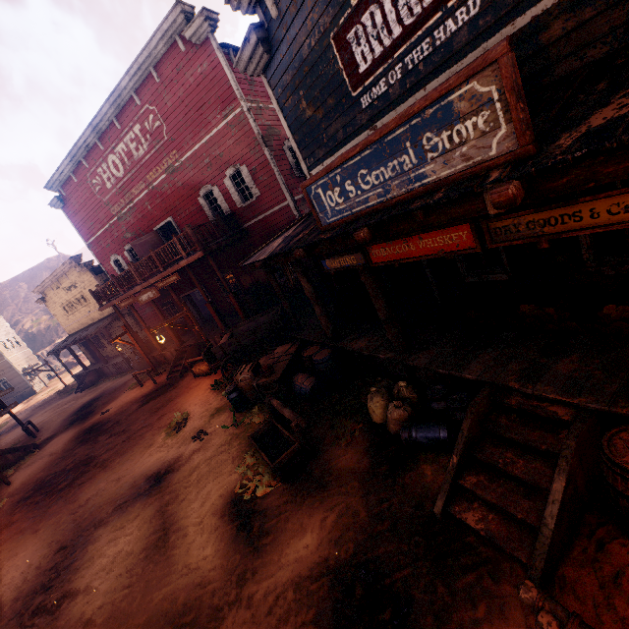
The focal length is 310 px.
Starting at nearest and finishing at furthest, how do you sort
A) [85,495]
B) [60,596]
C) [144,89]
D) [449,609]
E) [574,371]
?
[449,609], [574,371], [60,596], [85,495], [144,89]

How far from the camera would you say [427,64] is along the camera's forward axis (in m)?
4.79

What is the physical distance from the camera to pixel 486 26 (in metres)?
4.01

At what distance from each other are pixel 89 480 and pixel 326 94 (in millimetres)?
12874

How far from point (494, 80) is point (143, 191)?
731 inches

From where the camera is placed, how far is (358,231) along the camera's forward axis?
4.42 meters

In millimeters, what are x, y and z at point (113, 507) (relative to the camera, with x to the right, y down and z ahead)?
(-5142, 4941, 8047)

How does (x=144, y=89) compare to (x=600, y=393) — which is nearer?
(x=600, y=393)

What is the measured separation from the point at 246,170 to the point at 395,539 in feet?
46.2

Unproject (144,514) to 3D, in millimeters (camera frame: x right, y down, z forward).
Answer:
(-3875, 4571, 7188)

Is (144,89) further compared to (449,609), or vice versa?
(144,89)

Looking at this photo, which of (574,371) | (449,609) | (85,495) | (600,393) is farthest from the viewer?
(85,495)

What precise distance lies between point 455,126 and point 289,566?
592 cm

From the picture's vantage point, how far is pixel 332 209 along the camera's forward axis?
17.0ft

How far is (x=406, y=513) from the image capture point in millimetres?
4465

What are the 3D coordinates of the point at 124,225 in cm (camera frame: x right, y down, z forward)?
(-1147, -536, 1897)

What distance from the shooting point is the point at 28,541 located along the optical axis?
8.52 metres

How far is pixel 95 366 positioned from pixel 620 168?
32683 millimetres

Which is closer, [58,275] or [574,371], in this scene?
[574,371]

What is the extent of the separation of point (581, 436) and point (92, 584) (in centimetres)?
850

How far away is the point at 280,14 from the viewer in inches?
250

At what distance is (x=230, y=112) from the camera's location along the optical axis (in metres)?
13.0

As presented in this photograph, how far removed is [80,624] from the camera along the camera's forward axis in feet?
17.5
